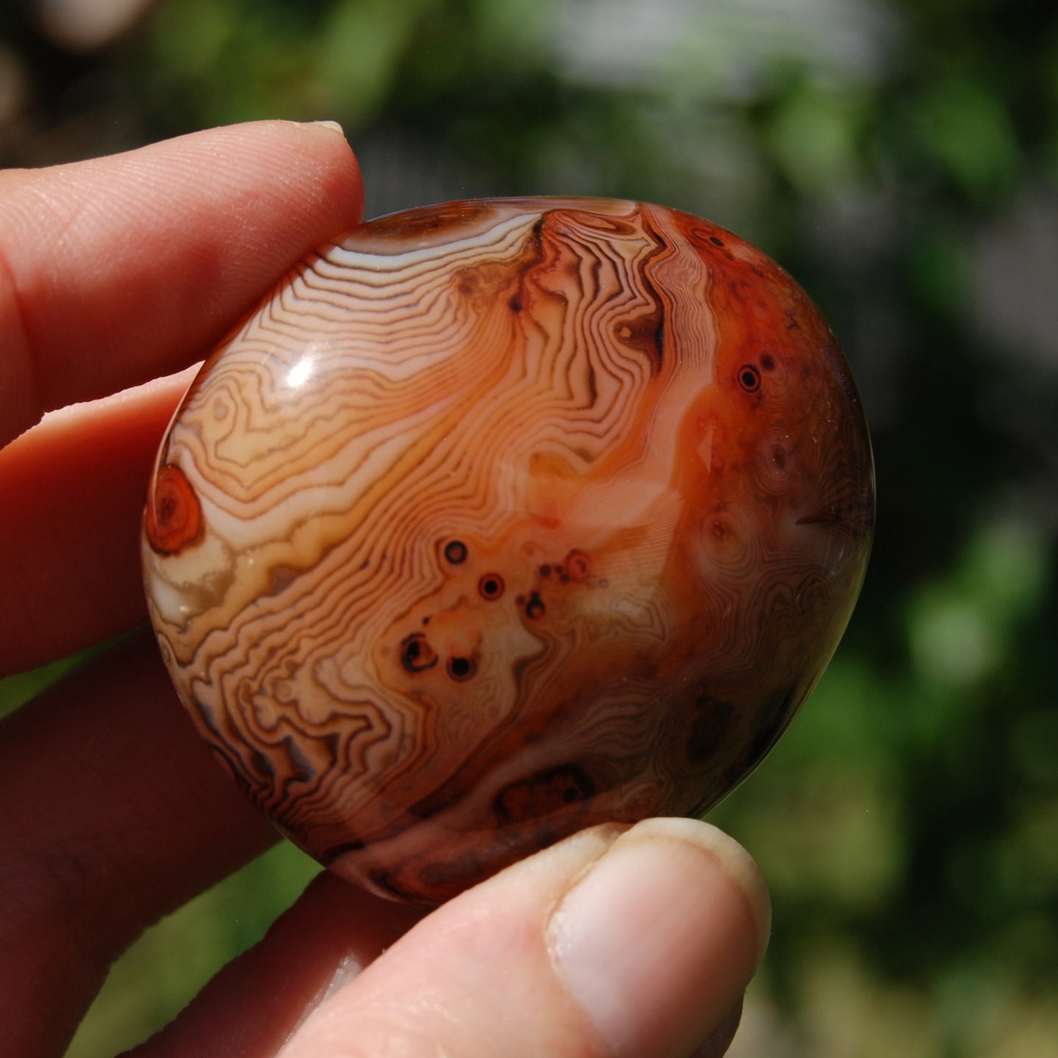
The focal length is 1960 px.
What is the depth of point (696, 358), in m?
0.138
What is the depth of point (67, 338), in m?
0.162
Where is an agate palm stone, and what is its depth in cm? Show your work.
Location: (508, 533)
Edge pixels: (196, 723), (831, 336)
Apparent size = sqrt((831 - 196)^2 + (723 - 336)^2) = 744 px
True size ≈ 5.2 cm
Distance = focal length * true size / apparent size = 1960 * 5.2 / 744 = 13.7 cm
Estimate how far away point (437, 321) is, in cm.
13.7
